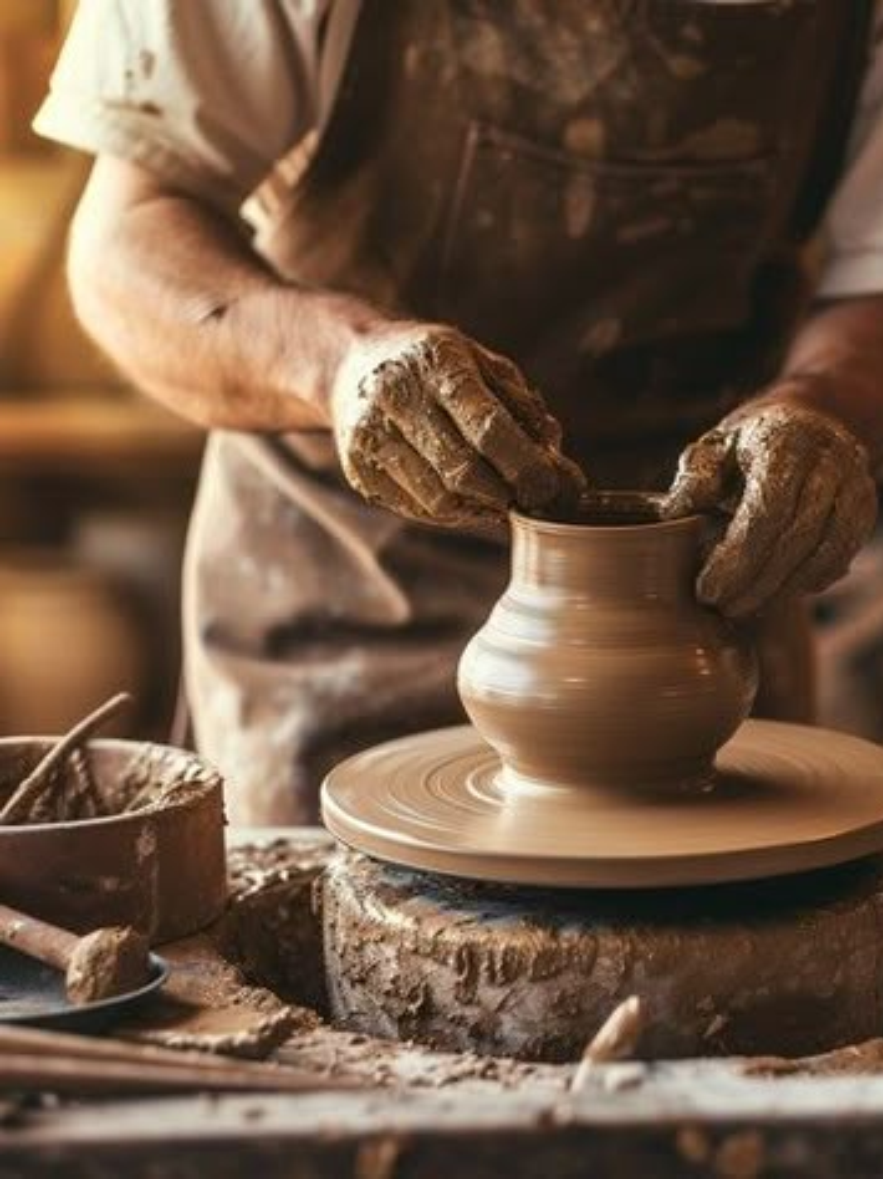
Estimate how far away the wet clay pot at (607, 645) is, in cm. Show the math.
Opposite edges: (605, 493), (605, 794)
Physical size across the view ≈ 14.6 cm
Apparent size = 794 − 493 = 301 px
Focal length ≈ 2900 px
Distance = focal length × physical size / apparent size = 2900 × 14.6 / 301 = 140.7 cm
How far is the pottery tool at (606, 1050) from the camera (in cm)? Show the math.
Opposite edges: (632, 995), (583, 1091)
Physical size across the view ≈ 4.6 cm
Apparent size = √((632 − 583)² + (1091 − 995)²) = 108 px
Distance = focal length × physical size / apparent size = 2900 × 4.6 / 108 = 123.5 cm
